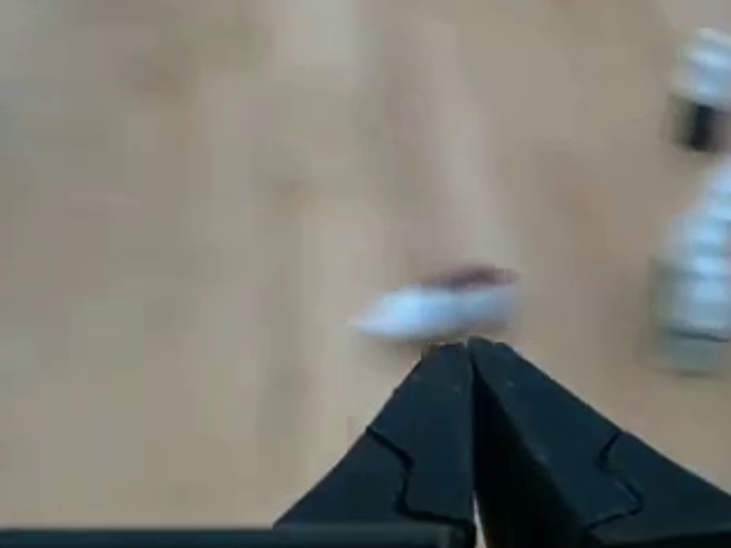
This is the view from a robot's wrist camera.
Checking point (318, 509) against point (653, 246), the farther from the camera turns out to be point (653, 246).
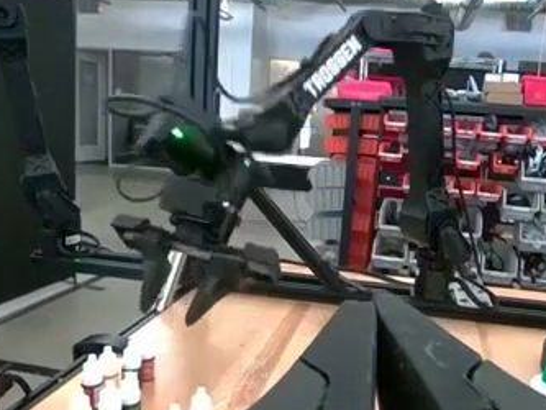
Checking point (512, 230) against point (340, 214), the farther from the camera turns out to be point (340, 214).
